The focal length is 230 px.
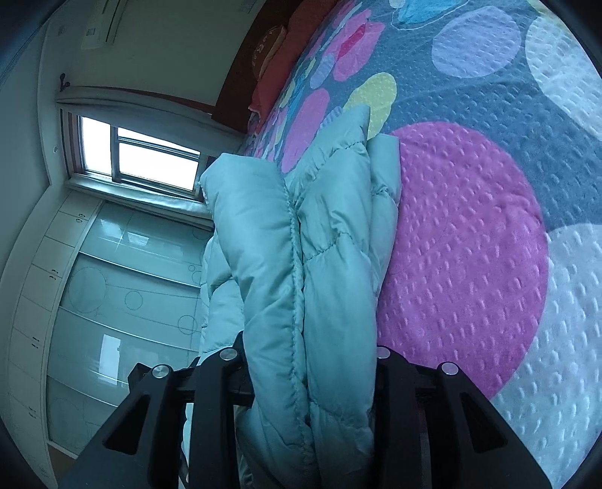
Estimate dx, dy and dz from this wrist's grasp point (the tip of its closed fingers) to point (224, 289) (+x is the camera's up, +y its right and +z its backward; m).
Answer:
(0.014, -0.051, -0.007)

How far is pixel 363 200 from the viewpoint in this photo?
0.09 meters

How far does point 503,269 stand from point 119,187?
112.83 inches

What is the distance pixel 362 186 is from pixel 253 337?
0.235 feet

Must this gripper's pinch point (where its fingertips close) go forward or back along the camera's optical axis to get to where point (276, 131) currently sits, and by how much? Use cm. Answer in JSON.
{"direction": "forward", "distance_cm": 44.1}

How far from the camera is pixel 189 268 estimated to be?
220.7 centimetres

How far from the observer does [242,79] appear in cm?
122.8

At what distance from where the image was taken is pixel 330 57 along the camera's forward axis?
0.29 meters

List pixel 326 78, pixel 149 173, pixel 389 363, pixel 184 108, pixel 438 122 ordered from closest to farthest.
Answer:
pixel 389 363 → pixel 438 122 → pixel 326 78 → pixel 184 108 → pixel 149 173

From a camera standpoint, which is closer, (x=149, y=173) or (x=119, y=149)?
(x=119, y=149)

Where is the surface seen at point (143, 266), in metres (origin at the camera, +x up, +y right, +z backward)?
(-0.134, -1.646, -1.930)

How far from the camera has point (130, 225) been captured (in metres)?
2.03

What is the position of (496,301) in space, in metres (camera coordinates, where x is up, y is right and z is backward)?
(-0.017, 0.068, -0.060)

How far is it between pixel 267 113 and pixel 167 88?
1.05 m

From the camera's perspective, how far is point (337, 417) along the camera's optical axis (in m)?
0.06

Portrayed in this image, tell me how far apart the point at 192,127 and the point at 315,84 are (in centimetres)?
151.1

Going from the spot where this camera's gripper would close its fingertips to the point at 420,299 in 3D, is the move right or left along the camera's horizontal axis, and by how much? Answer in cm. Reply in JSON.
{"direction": "right", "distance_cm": 5.2}

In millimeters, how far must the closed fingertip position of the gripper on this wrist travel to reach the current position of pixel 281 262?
54

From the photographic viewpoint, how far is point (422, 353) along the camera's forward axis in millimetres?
85

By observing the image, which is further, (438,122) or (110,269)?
(110,269)

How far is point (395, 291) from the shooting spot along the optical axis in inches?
4.37

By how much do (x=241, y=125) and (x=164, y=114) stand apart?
0.65 meters

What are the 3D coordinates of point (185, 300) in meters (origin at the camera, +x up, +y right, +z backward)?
(-0.471, -1.177, -2.030)

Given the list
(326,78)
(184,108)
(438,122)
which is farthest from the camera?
(184,108)

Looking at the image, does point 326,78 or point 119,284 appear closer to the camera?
point 326,78

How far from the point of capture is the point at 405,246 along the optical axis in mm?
112

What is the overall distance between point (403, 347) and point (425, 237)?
0.05 m
